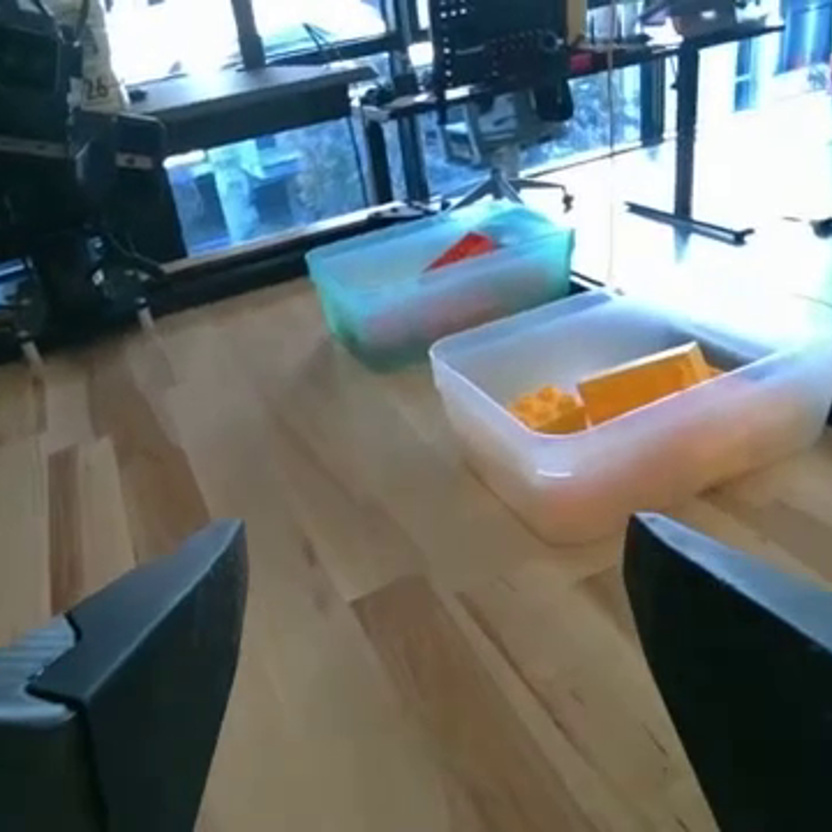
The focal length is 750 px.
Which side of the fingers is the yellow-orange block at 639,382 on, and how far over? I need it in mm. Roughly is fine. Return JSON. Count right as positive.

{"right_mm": 131}

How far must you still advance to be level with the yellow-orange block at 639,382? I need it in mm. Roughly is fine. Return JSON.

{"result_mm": 287}

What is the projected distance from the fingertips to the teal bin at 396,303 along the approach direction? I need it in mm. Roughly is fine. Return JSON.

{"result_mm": 422}

